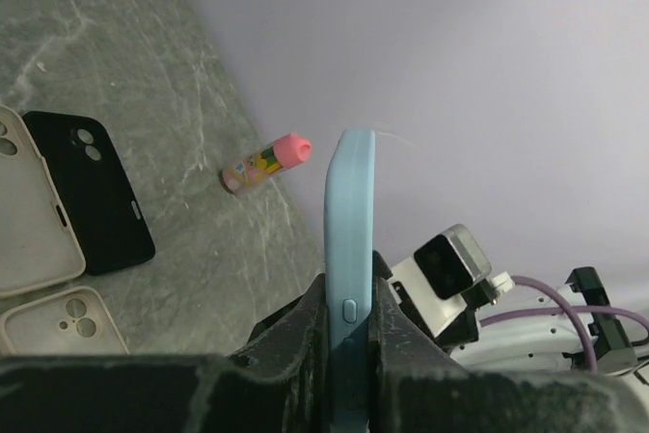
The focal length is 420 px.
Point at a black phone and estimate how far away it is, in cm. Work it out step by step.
Pixel: (71, 139)
Endpoints: (61, 114), (124, 267)
Size in the image = sqrt((124 - 61)^2 + (267 - 114)^2) = 165 px
Actual size ≈ 15.4 cm
Depth = focal length * actual size / size in the image = 420 * 15.4 / 165 = 39.2 cm
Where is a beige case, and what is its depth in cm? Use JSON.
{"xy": [23, 251], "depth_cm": 31.2}
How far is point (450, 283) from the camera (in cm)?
28.9
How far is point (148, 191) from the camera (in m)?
0.453
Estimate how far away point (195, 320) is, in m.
0.445
